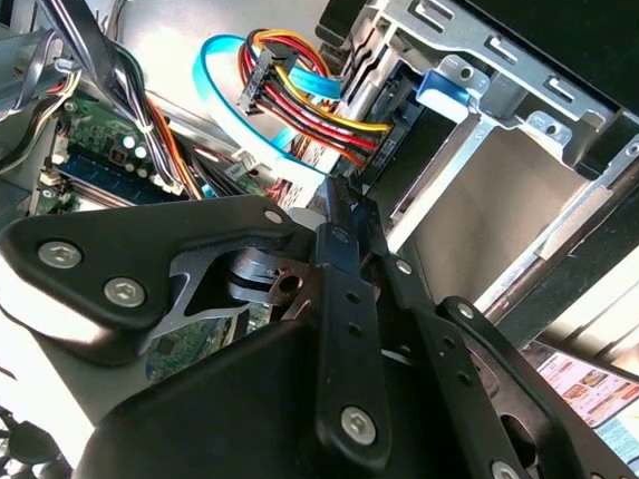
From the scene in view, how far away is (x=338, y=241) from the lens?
117 millimetres

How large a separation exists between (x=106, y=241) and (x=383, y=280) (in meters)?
0.069

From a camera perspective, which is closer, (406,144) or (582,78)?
(582,78)

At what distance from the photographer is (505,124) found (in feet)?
0.482

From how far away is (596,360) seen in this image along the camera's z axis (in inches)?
16.33

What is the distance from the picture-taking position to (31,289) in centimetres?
6.6

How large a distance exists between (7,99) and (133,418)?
0.226m

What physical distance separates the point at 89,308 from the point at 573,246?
149 mm

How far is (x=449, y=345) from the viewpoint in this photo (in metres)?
0.094

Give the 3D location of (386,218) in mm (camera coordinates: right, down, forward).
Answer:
(26, -8, 171)

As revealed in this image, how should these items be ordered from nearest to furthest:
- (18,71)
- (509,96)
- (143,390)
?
(143,390) < (509,96) < (18,71)

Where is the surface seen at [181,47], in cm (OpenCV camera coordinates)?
(-8.9, -12.4, 28.2)

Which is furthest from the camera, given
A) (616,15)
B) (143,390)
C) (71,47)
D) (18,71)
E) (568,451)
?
(18,71)

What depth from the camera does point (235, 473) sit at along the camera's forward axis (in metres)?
0.057

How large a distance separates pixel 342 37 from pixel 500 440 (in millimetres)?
103

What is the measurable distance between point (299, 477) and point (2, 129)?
338 mm

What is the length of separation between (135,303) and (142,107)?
18.7 cm

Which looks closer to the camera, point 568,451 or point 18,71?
point 568,451

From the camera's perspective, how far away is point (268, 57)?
5.49 inches

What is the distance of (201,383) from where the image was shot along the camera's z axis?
67 mm

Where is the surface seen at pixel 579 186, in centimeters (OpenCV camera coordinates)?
(9.1, -1.9, 15.4)

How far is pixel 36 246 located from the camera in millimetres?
70

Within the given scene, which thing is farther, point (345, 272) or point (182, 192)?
point (182, 192)
